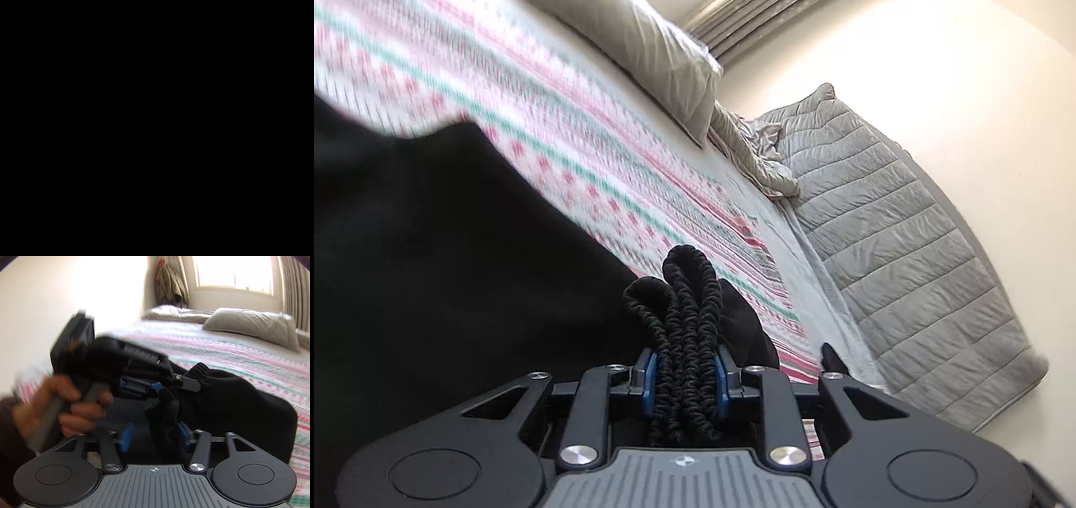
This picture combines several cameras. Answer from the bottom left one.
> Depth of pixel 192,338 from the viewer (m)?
It's roughly 0.675 m from the lens.
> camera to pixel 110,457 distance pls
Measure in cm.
It's about 6.4 cm away.
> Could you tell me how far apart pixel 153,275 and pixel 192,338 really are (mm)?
roughly 2241 mm
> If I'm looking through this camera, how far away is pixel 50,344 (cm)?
Somewhere near 115.3 cm.
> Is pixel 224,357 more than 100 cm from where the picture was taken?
No
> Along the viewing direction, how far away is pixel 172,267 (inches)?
It's about 73.6 in away.
